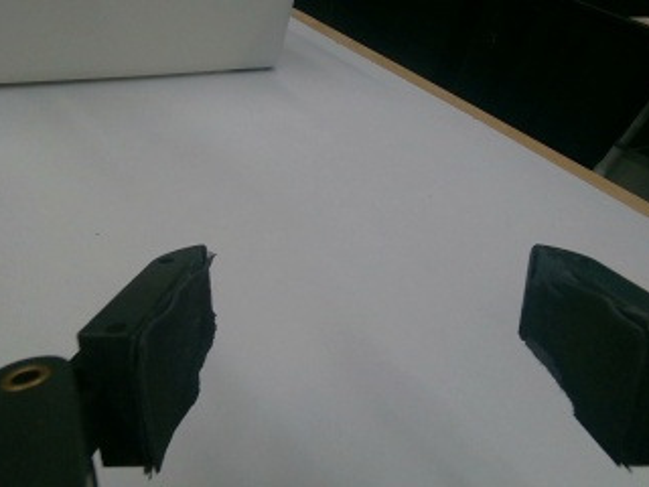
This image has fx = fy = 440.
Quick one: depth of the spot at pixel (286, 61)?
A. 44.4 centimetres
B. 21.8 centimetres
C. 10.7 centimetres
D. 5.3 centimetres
A
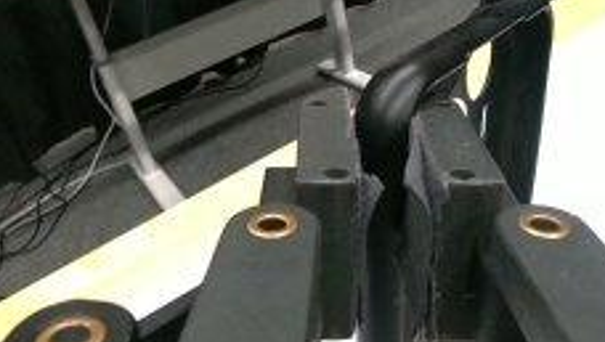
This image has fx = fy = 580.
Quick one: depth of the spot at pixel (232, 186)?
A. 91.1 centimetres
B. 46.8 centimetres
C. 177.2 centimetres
B
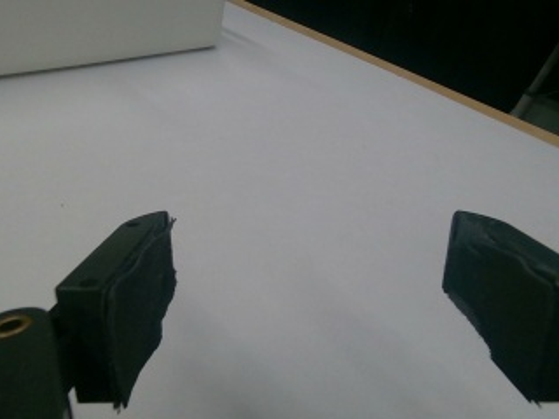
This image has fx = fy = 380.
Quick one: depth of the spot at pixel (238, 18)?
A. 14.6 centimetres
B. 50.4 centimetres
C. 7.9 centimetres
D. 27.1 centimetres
B
